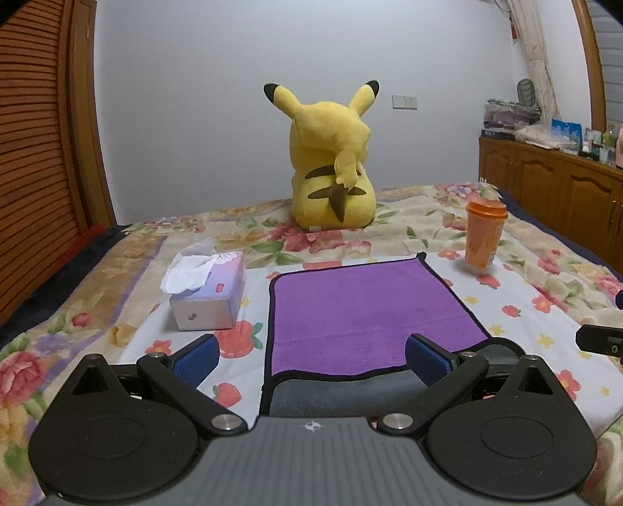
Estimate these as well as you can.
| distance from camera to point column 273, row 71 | 1385 mm |
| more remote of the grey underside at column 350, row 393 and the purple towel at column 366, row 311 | The purple towel |
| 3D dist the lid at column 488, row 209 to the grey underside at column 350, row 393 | 388 mm |
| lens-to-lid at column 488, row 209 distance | 431 mm |
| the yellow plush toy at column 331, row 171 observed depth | 722 mm |
